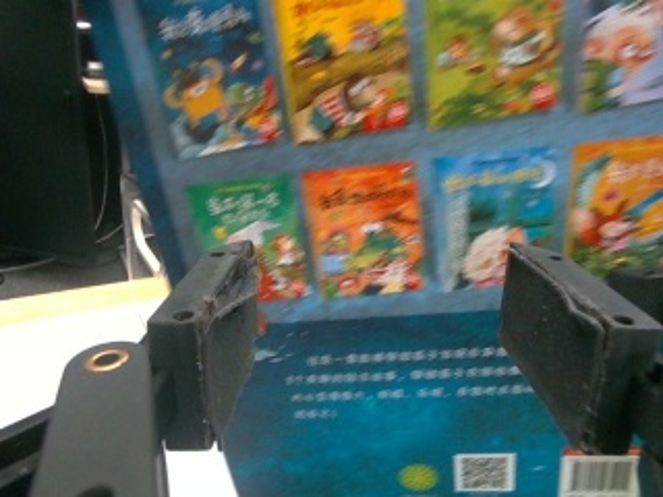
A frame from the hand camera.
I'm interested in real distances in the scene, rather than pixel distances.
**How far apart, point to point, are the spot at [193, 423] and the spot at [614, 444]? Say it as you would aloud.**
seven centimetres

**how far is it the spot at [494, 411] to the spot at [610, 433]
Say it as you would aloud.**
eleven centimetres

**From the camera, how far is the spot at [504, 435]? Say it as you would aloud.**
seventeen centimetres

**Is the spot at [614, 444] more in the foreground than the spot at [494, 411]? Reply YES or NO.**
YES

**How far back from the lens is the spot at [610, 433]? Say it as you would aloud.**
seven centimetres

